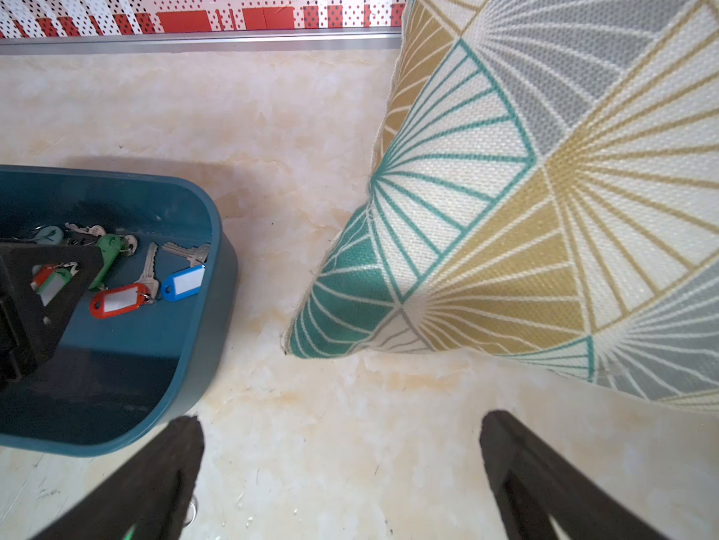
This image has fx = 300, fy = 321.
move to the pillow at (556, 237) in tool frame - 0.084 m to the right, 0.045 m up, 0.048 m forward
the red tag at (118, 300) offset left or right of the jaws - 0.185 m to the left
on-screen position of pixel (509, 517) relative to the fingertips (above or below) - below
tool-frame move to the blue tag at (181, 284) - 0.133 m to the left, 0.038 m down, 0.156 m forward
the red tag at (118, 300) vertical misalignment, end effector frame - 0.048 m down
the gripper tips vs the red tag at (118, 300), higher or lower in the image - lower
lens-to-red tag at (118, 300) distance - 0.250 m
